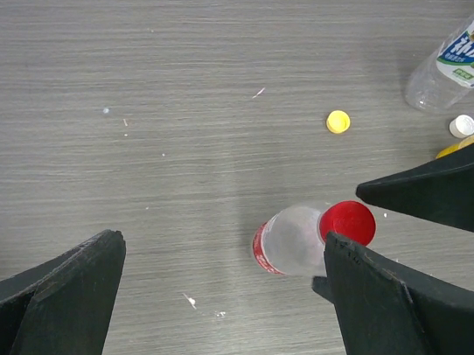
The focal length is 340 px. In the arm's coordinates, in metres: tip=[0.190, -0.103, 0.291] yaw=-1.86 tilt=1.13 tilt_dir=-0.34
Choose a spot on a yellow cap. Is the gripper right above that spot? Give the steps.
Yellow cap: pixel (338, 121)
Where the gripper would land: (203, 272)
Gap right in the picture ≈ 0.182 m
Gap up in the picture ≈ 0.201 m
Picture right, in the arm's axes = (cos(yaw), sin(yaw)) = (cos(-1.86), sin(-1.86)) = (-0.285, -0.958)
Picture up, in the arm's axes = (-sin(yaw), cos(yaw)) = (0.958, -0.285)
Move = gap right × picture right + gap up × picture up = 0.182 × (-0.285, -0.958) + 0.201 × (0.958, -0.285) = (0.141, -0.232) m
Target = tip + move = (0.190, -0.103) + (0.141, -0.232) = (0.331, -0.335) m
Distance to move = √(0.141² + (-0.232)²) = 0.271 m
Lined up (within 0.02 m)? 0.271 ≥ 0.02, so no
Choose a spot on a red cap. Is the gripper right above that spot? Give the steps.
Red cap: pixel (350, 219)
Where the gripper would land: (203, 272)
Gap right in the picture ≈ 0.082 m
Gap up in the picture ≈ 0.020 m
Picture right, in the arm's axes = (cos(yaw), sin(yaw)) = (cos(-1.86), sin(-1.86)) = (-0.285, -0.958)
Picture up, in the arm's axes = (-sin(yaw), cos(yaw)) = (0.958, -0.285)
Move = gap right × picture right + gap up × picture up = 0.082 × (-0.285, -0.958) + 0.020 × (0.958, -0.285) = (-0.004, -0.084) m
Target = tip + move = (0.190, -0.103) + (-0.004, -0.084) = (0.186, -0.187) m
Distance to move = √((-0.004)² + (-0.084)²) = 0.084 m
Lined up (within 0.02 m)? 0.084 ≥ 0.02, so no
